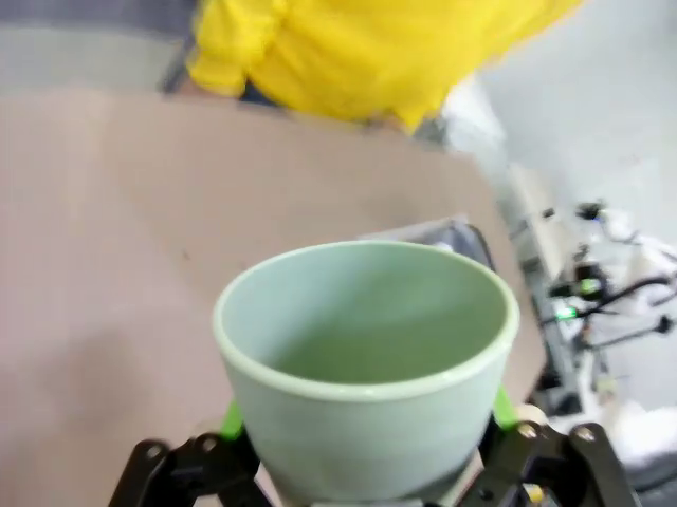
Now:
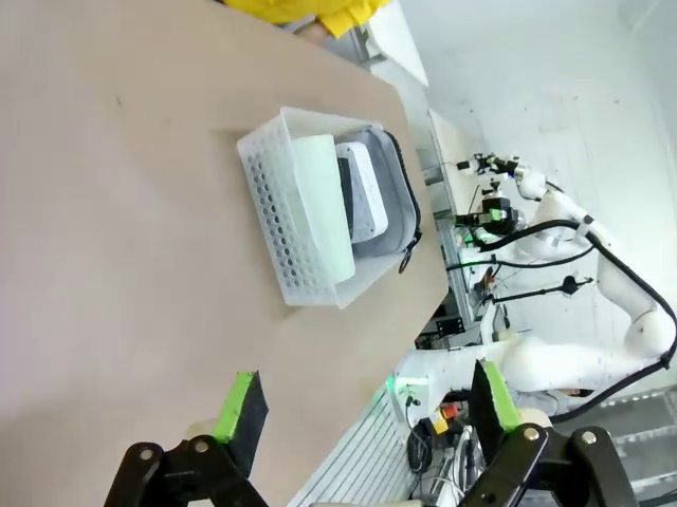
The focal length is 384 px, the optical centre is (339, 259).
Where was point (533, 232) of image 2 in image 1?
[625, 294]
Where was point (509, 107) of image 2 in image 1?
[586, 142]
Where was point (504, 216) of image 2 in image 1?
[595, 285]
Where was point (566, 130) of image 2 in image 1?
[644, 158]
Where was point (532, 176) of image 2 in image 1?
[618, 218]
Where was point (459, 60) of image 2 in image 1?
[530, 100]
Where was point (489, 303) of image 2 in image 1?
[586, 353]
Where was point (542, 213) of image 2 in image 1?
[633, 273]
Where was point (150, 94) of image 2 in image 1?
[218, 238]
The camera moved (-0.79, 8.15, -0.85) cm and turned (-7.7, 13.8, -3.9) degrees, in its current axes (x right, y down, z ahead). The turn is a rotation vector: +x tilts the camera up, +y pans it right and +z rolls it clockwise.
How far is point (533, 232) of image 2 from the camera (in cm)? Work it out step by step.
In image 1: (625, 294)
Lens distortion: too large to triangulate
Estimated depth ≈ 83.6 cm
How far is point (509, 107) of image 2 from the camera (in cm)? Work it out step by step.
In image 1: (586, 142)
Lens distortion: too large to triangulate
Estimated depth ≈ 271.7 cm
